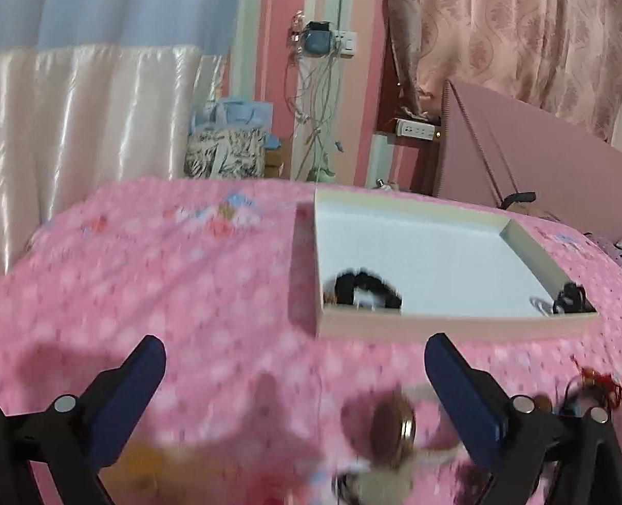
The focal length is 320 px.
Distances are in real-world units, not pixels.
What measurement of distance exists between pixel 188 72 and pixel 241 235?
37.6cm

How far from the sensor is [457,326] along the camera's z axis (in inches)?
9.21

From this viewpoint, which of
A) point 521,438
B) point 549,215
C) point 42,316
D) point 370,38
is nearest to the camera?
point 521,438

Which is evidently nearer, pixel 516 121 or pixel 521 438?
pixel 521 438

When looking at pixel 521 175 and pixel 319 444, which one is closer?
pixel 319 444

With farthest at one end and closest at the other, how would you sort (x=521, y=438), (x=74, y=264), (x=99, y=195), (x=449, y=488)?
(x=99, y=195)
(x=74, y=264)
(x=449, y=488)
(x=521, y=438)

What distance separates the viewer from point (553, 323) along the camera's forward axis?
0.788 feet

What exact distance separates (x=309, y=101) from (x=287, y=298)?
942 mm

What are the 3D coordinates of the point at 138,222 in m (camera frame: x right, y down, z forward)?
(-0.204, -0.035, 0.337)

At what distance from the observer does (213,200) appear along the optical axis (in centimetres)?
41.8

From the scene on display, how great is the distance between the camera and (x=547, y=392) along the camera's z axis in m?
0.20

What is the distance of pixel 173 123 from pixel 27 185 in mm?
317

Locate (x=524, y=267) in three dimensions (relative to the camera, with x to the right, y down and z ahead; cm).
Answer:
(30.3, 2.2, 37.5)

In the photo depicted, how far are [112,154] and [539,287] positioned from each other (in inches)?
27.49

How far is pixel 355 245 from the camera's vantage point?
0.37 meters

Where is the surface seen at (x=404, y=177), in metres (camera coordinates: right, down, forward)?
(0.370, -0.291, 1.184)

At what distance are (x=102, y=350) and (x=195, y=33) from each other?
0.56 m

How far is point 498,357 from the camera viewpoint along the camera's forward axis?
233 millimetres

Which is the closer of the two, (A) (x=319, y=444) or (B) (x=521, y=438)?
(B) (x=521, y=438)

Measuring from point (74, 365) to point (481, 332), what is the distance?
0.32 m

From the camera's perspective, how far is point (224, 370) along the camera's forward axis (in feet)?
0.66

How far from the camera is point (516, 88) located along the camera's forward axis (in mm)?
968

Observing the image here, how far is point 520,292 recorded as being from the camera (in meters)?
0.32
